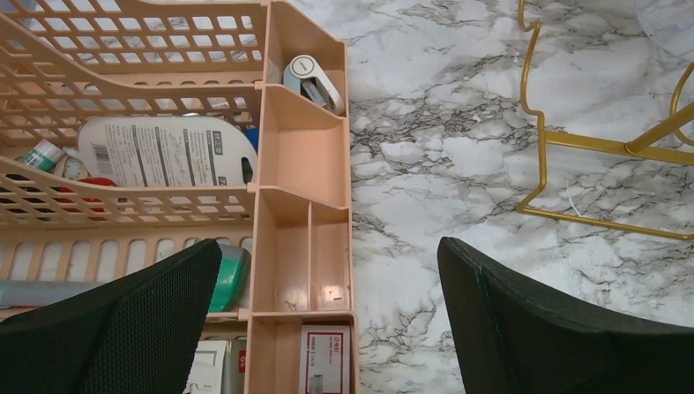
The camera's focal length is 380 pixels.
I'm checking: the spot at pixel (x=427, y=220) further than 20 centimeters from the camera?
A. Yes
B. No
A. Yes

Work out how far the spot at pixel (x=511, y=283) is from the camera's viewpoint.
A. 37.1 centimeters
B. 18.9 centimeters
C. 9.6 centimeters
C. 9.6 centimeters

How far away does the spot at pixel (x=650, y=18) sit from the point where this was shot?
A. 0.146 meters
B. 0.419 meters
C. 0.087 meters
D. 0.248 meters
B. 0.419 meters

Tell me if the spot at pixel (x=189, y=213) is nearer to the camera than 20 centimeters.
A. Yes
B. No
B. No

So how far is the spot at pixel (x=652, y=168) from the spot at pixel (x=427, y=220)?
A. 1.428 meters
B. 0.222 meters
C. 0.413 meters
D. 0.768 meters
B. 0.222 meters

